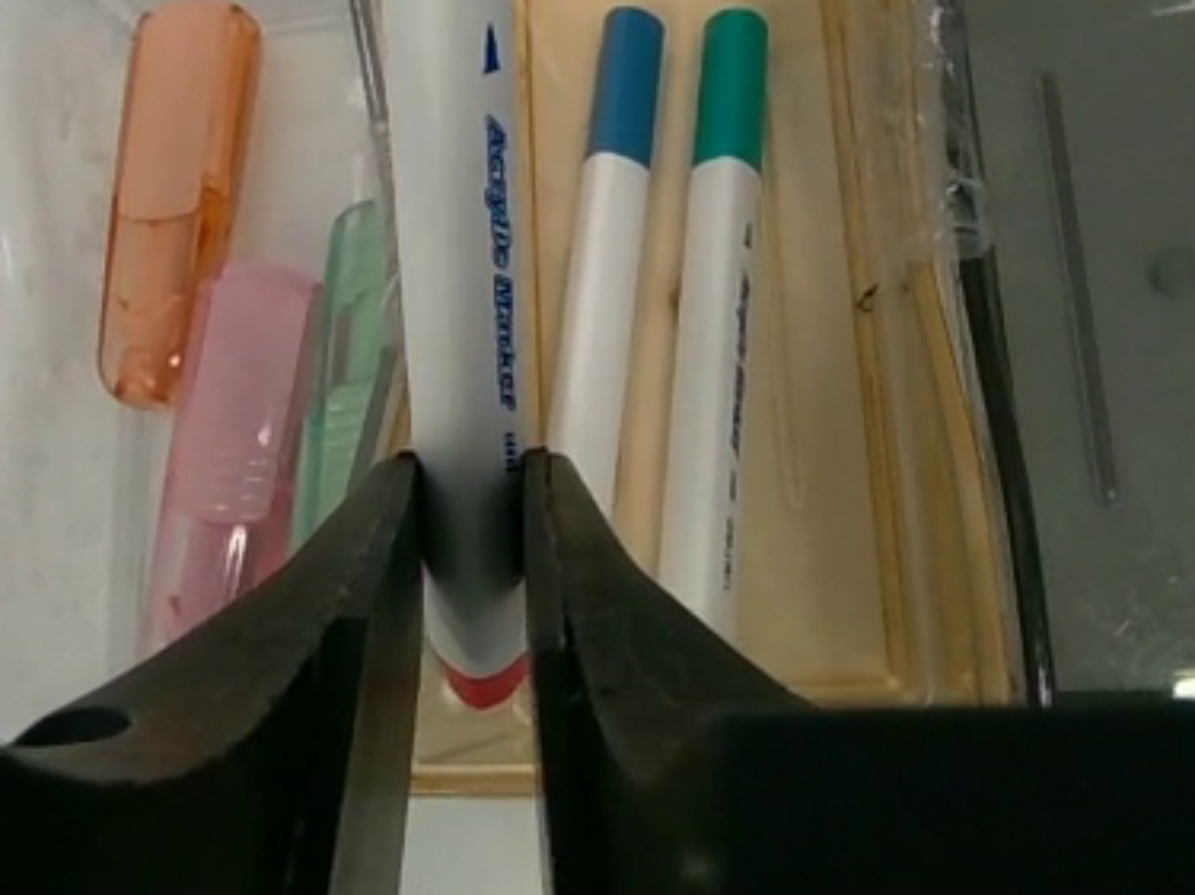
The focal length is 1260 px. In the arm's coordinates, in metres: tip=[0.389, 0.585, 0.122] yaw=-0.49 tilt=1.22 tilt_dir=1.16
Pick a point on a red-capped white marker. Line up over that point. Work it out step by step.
Red-capped white marker: pixel (454, 173)
Going straight down, the gripper lands at: (475, 480)
Gap right in the image ~ 0.006 m
Gap up in the image ~ 0.023 m
Image right, in the arm's axes = (cos(yaw), sin(yaw)) = (cos(-0.49), sin(-0.49)) = (0.882, -0.471)
Image up, in the arm's axes = (-sin(yaw), cos(yaw)) = (0.471, 0.882)
Move = gap right * image right + gap up * image up = 0.006 * (0.882, -0.471) + 0.023 * (0.471, 0.882) = (0.016, 0.017) m
Target = tip + move = (0.389, 0.585) + (0.016, 0.017) = (0.405, 0.602) m
Length of the move = sqrt(0.016**2 + 0.017**2) = 0.023 m
Lined up before the move (within 0.02 m)? 0.023 >= 0.02, so no
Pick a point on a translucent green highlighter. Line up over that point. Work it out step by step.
Translucent green highlighter: pixel (355, 374)
Going straight down, the gripper lands at: (475, 480)
Gap right in the image ~ -0.038 m
Gap up in the image ~ 0.034 m
Image right, in the arm's axes = (cos(yaw), sin(yaw)) = (cos(-0.49), sin(-0.49)) = (0.882, -0.471)
Image up, in the arm's axes = (-sin(yaw), cos(yaw)) = (0.471, 0.882)
Move = gap right * image right + gap up * image up = -0.038 * (0.882, -0.471) + 0.034 * (0.471, 0.882) = (-0.018, 0.048) m
Target = tip + move = (0.389, 0.585) + (-0.018, 0.048) = (0.371, 0.633) m
Length of the move = sqrt((-0.018)**2 + 0.048**2) = 0.051 m
Lined up before the move (within 0.02 m)? 0.051 >= 0.02, so no
